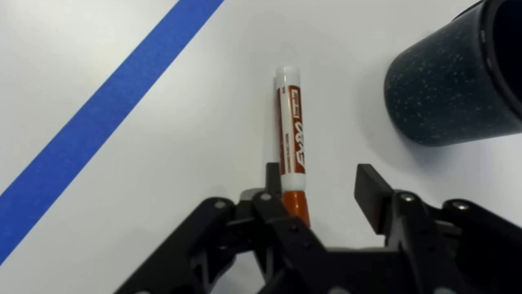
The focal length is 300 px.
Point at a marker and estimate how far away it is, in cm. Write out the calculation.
Position in the image: (287, 72)
Edges: (280, 147), (303, 145)
Apparent size = √((303 − 280)² + (147 − 145)²) = 23 px
Real size ≈ 1.6 cm
Depth = focal length × real size ÷ apparent size = 300 × 1.6 ÷ 23 = 20.9 cm
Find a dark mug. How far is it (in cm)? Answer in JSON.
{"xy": [454, 81], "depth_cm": 20.0}
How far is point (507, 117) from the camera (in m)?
0.182
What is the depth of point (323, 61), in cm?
24.8
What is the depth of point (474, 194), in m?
0.278
